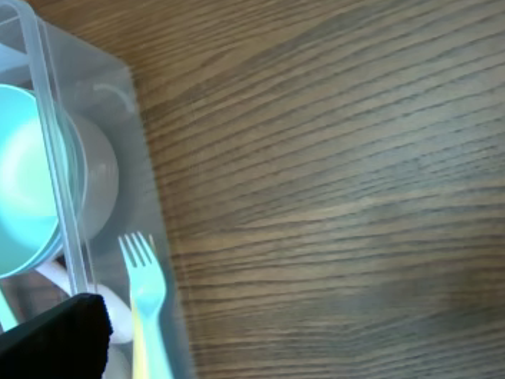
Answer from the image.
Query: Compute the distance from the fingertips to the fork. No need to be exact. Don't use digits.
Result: twenty-six centimetres
